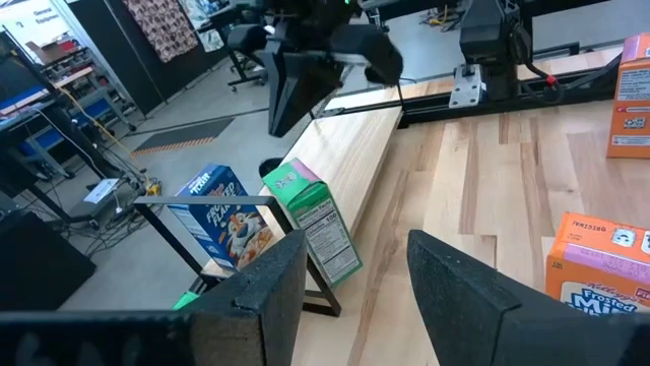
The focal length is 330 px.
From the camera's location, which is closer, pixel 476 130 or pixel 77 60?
pixel 476 130

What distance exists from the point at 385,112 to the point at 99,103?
4.846m

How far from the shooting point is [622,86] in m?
0.355

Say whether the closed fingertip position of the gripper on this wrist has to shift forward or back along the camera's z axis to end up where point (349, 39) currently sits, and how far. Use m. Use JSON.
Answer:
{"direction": "forward", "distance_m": 0.136}

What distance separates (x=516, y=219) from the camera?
38.7cm

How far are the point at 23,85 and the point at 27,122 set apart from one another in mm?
358

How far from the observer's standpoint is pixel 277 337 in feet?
0.234

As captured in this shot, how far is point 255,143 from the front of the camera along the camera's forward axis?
294.0cm

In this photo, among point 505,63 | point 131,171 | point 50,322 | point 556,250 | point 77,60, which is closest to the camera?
point 50,322

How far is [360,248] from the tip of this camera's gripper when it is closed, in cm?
33.8

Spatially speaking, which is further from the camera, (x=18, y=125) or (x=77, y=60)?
(x=77, y=60)

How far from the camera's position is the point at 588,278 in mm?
206

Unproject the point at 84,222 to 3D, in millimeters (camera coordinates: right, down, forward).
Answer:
(-2098, 313, 2813)

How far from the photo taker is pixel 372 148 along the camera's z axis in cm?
53.6

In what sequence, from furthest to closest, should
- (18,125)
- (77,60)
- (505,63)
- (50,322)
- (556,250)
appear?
(77,60) > (18,125) > (505,63) > (556,250) > (50,322)

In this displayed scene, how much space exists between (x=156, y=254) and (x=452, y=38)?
3.304 meters

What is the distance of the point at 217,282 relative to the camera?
0.441m

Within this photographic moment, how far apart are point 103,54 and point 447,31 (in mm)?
4414

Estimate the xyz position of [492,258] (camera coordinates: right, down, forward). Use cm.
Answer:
(18.1, 8.0, 36.0)

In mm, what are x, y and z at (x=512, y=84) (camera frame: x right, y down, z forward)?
(302, -165, 534)

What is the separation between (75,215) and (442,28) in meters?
4.088

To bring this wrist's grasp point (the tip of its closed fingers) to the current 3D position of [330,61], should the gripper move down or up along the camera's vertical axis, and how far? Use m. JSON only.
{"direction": "up", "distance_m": 0.127}

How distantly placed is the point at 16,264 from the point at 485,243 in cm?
255.9

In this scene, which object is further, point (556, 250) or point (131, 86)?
point (131, 86)

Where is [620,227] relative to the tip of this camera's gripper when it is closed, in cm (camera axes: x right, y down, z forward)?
(17.6, 0.7, 9.8)

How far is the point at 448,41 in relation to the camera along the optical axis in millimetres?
3312

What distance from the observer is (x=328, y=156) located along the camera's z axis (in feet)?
1.862
